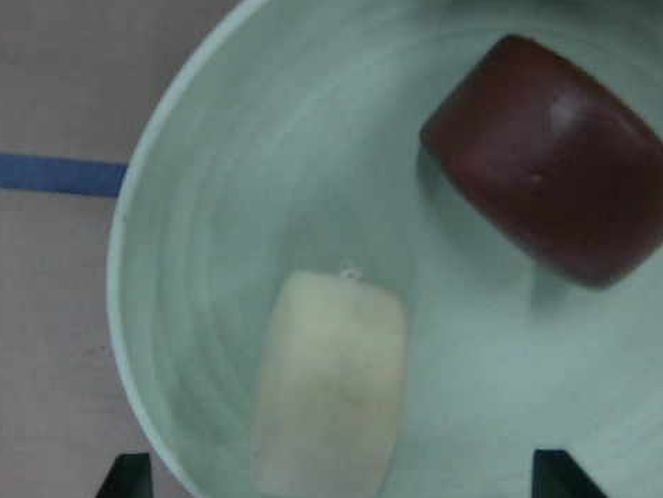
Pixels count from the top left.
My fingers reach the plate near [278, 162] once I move 15 mm to the left, 75 mm up and 17 mm forward.
